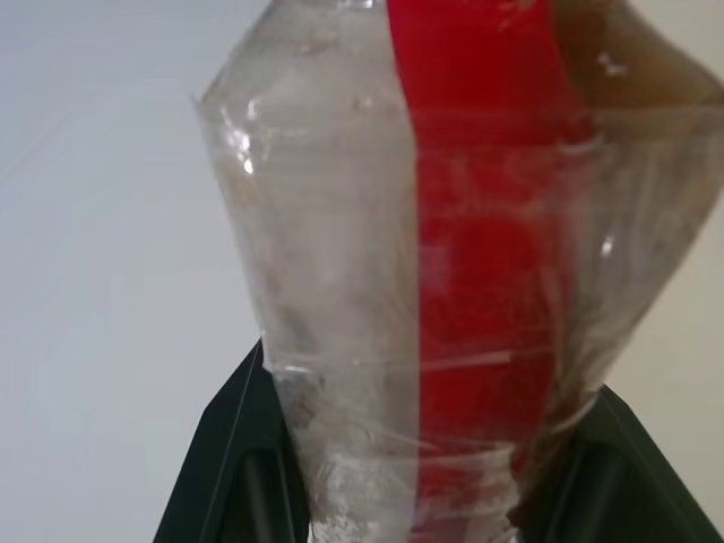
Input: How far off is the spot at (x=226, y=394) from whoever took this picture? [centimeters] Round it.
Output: 7 centimetres
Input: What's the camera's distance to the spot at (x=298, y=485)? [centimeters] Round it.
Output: 7 centimetres
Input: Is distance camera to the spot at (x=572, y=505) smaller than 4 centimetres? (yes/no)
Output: no
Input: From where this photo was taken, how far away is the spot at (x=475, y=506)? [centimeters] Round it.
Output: 7 centimetres
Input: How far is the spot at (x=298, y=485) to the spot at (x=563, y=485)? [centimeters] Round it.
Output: 4 centimetres
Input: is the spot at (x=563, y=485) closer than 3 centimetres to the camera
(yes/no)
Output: no
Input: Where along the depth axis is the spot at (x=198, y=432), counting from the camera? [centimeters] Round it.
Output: 7 centimetres
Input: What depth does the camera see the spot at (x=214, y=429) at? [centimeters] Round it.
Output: 7 centimetres
